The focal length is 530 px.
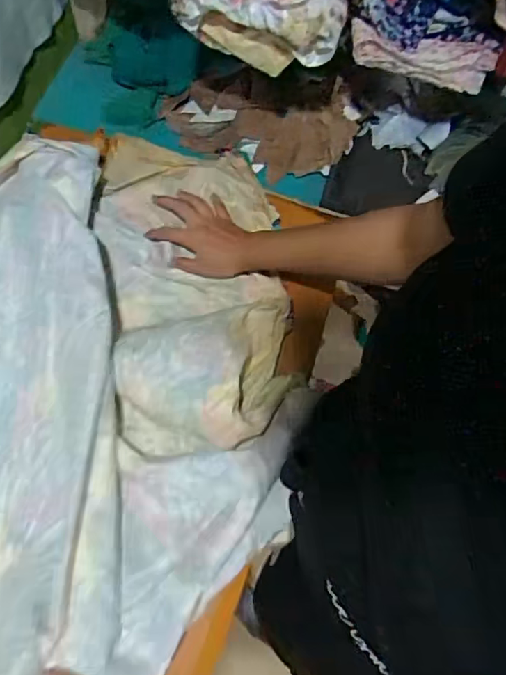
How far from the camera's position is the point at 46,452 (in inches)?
22.00

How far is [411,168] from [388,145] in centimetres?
5.5

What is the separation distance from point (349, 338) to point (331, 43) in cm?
94.2

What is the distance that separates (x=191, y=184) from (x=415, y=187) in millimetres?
390

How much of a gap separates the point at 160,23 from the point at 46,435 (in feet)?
2.379

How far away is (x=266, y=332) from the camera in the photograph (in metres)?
0.626

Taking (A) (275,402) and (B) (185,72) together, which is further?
(B) (185,72)

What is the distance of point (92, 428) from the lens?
1.691ft

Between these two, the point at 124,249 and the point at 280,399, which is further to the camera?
the point at 124,249

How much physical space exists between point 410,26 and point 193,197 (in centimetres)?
33.3

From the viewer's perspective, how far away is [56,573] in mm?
490

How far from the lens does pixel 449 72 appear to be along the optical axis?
653 mm

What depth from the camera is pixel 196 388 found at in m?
0.533

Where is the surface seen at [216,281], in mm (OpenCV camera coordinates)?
(-46, -71, 650)

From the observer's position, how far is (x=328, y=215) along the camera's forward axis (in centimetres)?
87.1

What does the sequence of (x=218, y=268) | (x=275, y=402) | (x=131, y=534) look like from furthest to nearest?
(x=218, y=268) → (x=275, y=402) → (x=131, y=534)

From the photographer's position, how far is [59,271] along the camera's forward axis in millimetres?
568

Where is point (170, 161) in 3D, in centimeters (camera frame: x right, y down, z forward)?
(-11.6, -24.9, 71.3)

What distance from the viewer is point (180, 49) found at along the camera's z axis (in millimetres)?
862

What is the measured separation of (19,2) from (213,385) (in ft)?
2.409

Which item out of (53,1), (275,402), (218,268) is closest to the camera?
(275,402)

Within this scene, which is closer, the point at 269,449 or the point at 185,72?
the point at 269,449

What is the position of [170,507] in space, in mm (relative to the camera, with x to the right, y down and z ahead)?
(-82, 163, 539)
